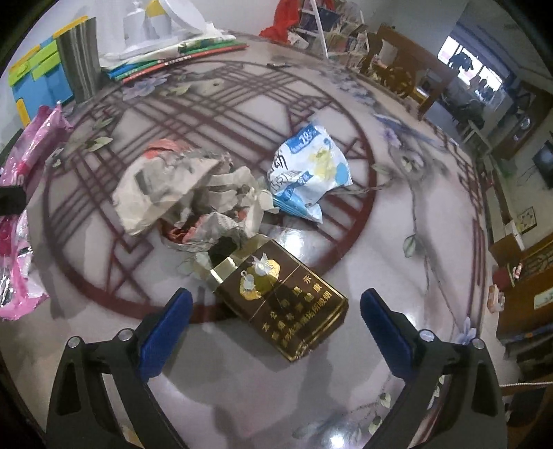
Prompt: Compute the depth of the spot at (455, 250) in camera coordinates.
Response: ~19.7 centimeters.

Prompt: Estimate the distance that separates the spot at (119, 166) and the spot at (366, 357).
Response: ~27.7 centimeters.

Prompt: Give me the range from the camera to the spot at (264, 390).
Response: ~11.0 centimeters.

